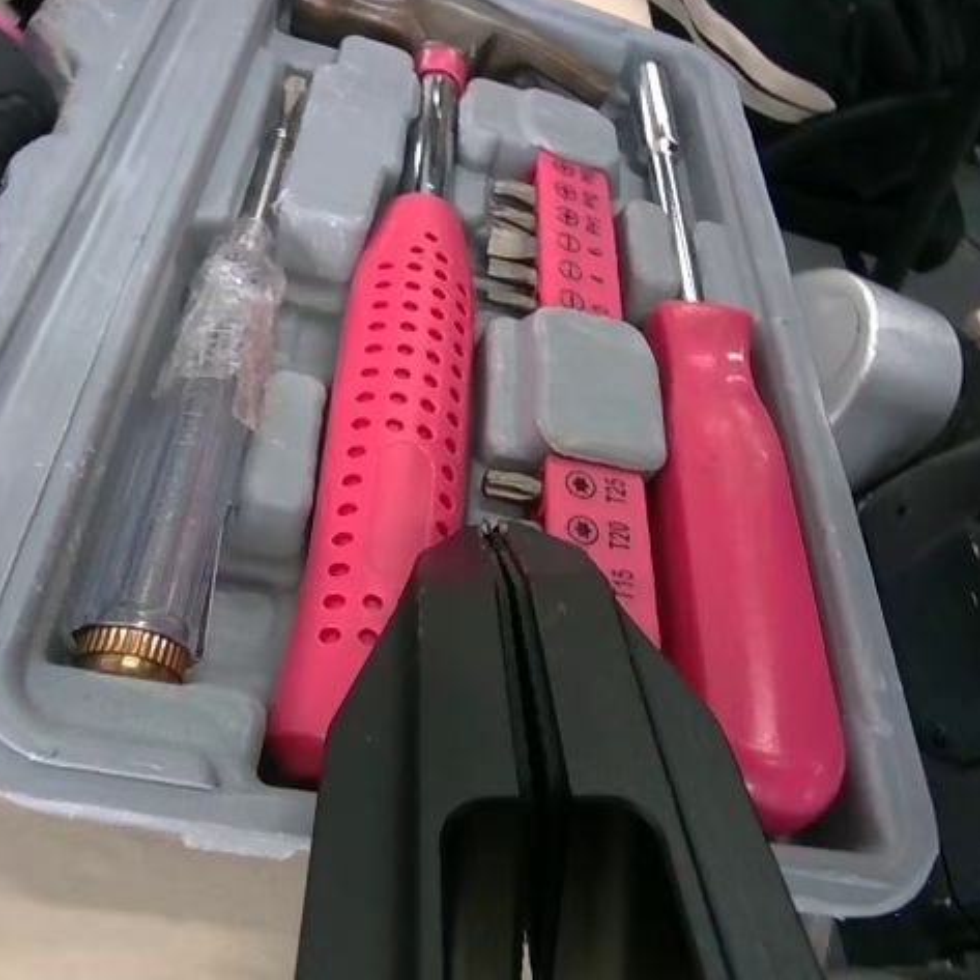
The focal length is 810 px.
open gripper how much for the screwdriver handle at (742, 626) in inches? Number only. 0.8
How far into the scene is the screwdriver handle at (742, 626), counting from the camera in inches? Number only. 4.3
